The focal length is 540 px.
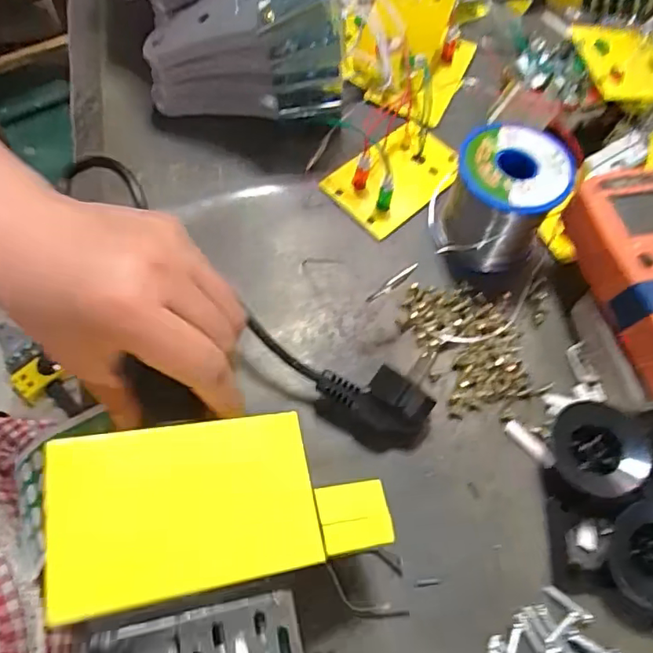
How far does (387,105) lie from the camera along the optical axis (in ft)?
1.36

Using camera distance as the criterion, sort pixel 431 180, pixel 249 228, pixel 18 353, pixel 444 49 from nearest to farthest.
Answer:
pixel 249 228, pixel 431 180, pixel 444 49, pixel 18 353

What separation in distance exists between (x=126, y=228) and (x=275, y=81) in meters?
0.18

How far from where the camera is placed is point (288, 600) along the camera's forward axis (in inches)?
8.41

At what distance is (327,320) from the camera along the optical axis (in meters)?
0.32

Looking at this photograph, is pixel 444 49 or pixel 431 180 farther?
pixel 444 49

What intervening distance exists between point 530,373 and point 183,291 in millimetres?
205

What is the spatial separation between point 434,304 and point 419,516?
12.3 centimetres

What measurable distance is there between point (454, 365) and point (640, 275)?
106mm

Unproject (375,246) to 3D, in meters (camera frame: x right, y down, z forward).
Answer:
(0.032, -0.052, 0.353)

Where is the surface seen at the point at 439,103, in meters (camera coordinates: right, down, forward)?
(0.085, -0.167, 0.407)

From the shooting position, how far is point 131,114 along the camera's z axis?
15.43 inches

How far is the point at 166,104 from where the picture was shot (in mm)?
386

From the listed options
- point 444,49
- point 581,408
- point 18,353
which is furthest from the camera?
point 18,353

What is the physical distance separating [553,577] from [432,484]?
0.07 m

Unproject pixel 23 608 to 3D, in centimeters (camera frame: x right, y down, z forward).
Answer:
(-15.8, 14.7, 28.3)

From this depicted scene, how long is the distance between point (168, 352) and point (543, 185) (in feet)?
0.73

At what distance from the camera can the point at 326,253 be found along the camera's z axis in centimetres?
34.3

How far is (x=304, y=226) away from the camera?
348mm

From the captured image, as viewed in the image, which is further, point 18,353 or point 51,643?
point 18,353

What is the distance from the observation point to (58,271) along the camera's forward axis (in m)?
0.20

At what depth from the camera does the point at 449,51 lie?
430mm

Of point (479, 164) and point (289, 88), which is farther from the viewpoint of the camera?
point (289, 88)
